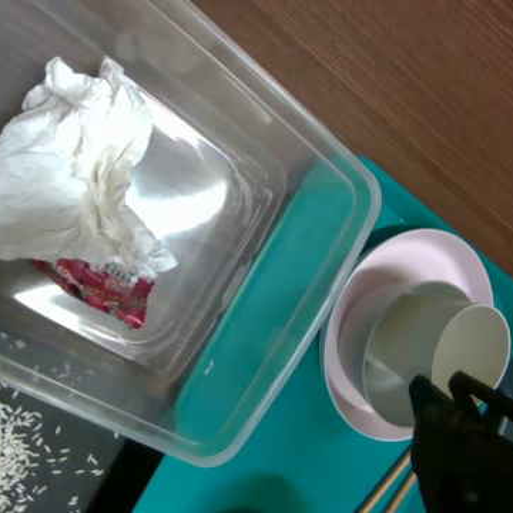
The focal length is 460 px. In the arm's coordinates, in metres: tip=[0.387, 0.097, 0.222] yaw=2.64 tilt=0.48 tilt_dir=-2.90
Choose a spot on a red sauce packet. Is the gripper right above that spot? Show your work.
Red sauce packet: at (111, 291)
Going straight down, the gripper lands at: (76, 272)
Gap right in the image: about 0.021 m
Gap up in the image: about -0.013 m
Image right, in the arm's axes = (cos(yaw), sin(yaw)) = (cos(2.64), sin(2.64)) = (-0.877, 0.481)
Image up, in the arm's axes = (-sin(yaw), cos(yaw)) = (-0.481, -0.877)
Move = gap right * image right + gap up * image up = 0.021 * (-0.877, 0.481) + (-0.013) * (-0.481, -0.877) = (-0.012, 0.022) m
New position = tip + move = (0.387, 0.097) + (-0.012, 0.022) = (0.375, 0.119) m
Distance to move = sqrt((-0.012)^2 + 0.022^2) = 0.025 m
Lined up (within 0.02 m)? 0.025 >= 0.02, so no
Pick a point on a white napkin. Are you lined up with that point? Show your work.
White napkin: at (44, 211)
Going straight down, the gripper lands at: (76, 272)
Gap right in the image: about -0.017 m
Gap up in the image: about 0.035 m
Image right, in the arm's axes = (cos(yaw), sin(yaw)) = (cos(2.64), sin(2.64)) = (-0.877, 0.481)
Image up, in the arm's axes = (-sin(yaw), cos(yaw)) = (-0.481, -0.877)
Move = gap right * image right + gap up * image up = -0.017 * (-0.877, 0.481) + 0.035 * (-0.481, -0.877) = (-0.002, -0.039) m
New position = tip + move = (0.387, 0.097) + (-0.002, -0.039) = (0.385, 0.058) m
Distance to move = sqrt((-0.002)^2 + (-0.039)^2) = 0.039 m
Lined up (within 0.02 m)? 0.039 >= 0.02, so no
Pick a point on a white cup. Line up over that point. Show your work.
White cup: at (441, 335)
Going straight down, the gripper lands at: (76, 272)
Gap right in the image: about 0.228 m
Gap up in the image: about -0.045 m
Image right, in the arm's axes = (cos(yaw), sin(yaw)) = (cos(2.64), sin(2.64)) = (-0.877, 0.481)
Image up, in the arm's axes = (-sin(yaw), cos(yaw)) = (-0.481, -0.877)
Move = gap right * image right + gap up * image up = 0.228 * (-0.877, 0.481) + (-0.045) * (-0.481, -0.877) = (-0.178, 0.149) m
New position = tip + move = (0.387, 0.097) + (-0.178, 0.149) = (0.209, 0.246) m
Distance to move = sqrt((-0.178)^2 + 0.149^2) = 0.232 m
Lined up already (within 0.02 m)? 0.232 >= 0.02, so no
